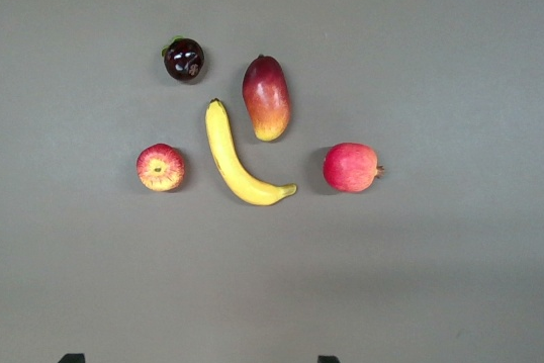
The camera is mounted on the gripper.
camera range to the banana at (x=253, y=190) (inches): 24
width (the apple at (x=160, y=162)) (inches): 3
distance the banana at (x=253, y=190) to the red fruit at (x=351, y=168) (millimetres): 148
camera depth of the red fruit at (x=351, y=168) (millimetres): 560
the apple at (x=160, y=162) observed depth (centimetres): 58
